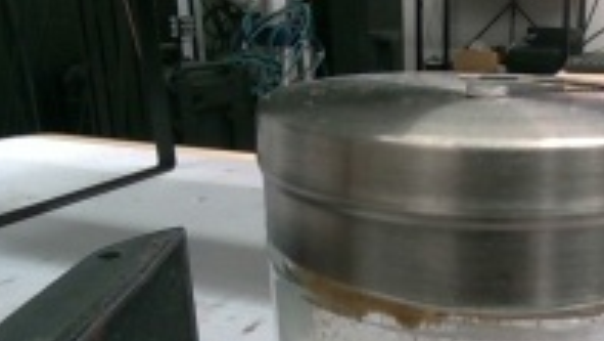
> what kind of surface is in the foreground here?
It's a white tabletop with some dark marks on it.
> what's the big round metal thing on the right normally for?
It looks like a lid, which is used to close a container and protect what's inside.
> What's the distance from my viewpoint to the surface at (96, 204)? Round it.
Roughly 0.41 m from the viewpoint.
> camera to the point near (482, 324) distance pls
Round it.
The camera is 0.05 m from the point near (482, 324).
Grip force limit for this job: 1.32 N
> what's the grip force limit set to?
The grip force limit is 1.32 N.
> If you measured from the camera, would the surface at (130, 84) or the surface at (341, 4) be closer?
The nearer one is the surface at (130, 84).
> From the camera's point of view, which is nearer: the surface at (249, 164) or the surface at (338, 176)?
Going with the surface at (338, 176).
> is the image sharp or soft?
It's soft and low-res, with fine detail blurred.
